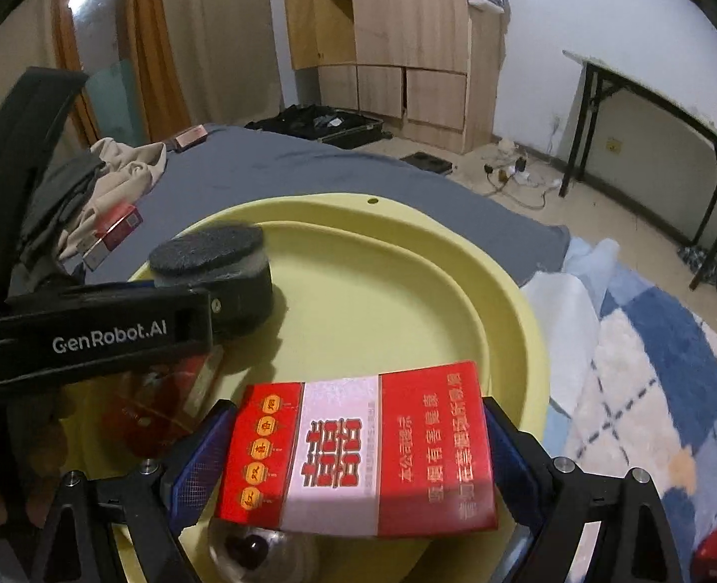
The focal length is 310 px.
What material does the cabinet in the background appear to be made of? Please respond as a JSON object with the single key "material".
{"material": "wood"}
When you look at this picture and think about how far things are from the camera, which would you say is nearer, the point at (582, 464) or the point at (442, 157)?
the point at (582, 464)
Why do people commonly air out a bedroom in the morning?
People commonly do so to replace stale, humid air with fresh air.
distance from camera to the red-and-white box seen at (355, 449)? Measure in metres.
about 0.09 metres
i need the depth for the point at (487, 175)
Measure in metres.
about 1.28 metres
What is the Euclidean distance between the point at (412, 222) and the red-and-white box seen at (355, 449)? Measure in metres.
about 0.13 metres
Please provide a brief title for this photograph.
Gripper Holding a Red Box Over a Yellow Basin
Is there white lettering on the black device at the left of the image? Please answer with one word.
Yes
